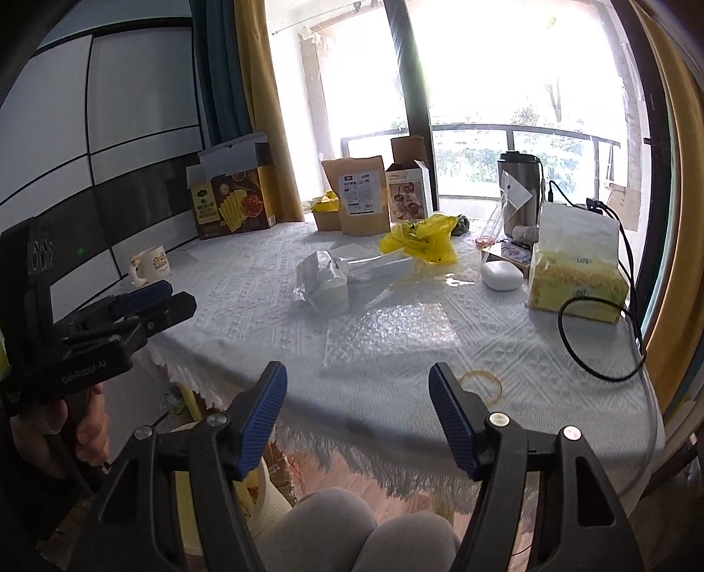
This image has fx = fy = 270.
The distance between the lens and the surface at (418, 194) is 0.589 m.
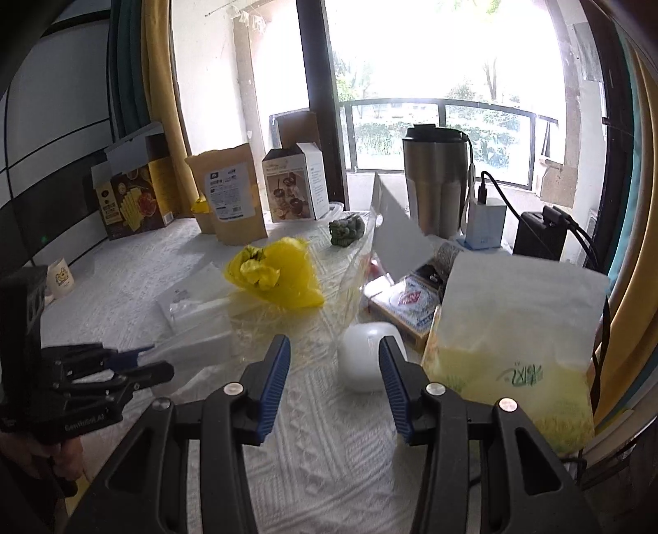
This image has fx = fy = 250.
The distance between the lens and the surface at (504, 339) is 0.111 m.
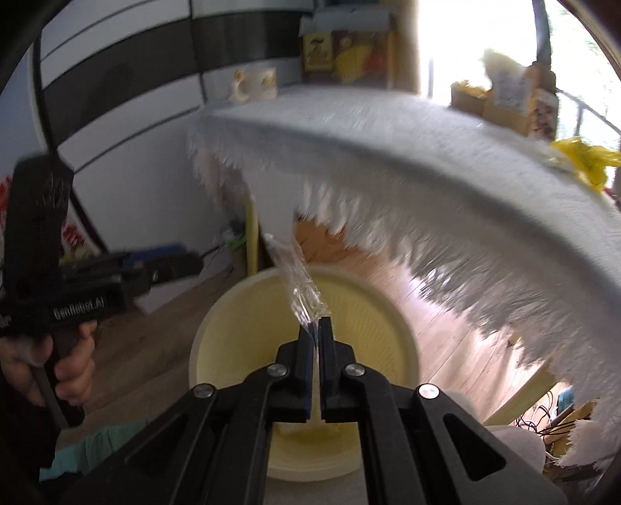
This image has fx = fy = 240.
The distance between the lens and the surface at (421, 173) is 0.159 m.
